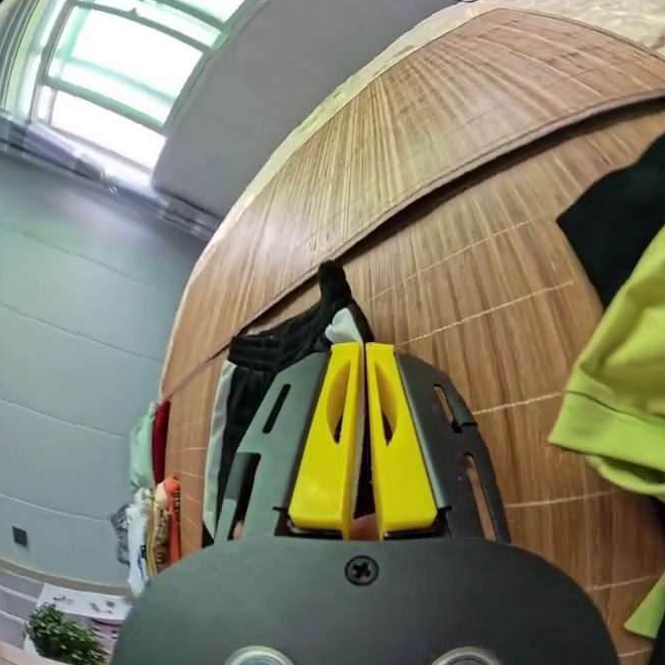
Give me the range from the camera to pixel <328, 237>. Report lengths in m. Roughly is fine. 0.40 metres
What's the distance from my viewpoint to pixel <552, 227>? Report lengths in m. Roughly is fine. 0.16 metres
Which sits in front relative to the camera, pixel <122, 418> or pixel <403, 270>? Pixel <403, 270>
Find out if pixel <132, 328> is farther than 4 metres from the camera No
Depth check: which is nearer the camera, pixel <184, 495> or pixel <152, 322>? Pixel <184, 495>
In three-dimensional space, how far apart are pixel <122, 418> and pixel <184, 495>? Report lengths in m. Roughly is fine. 1.46 metres
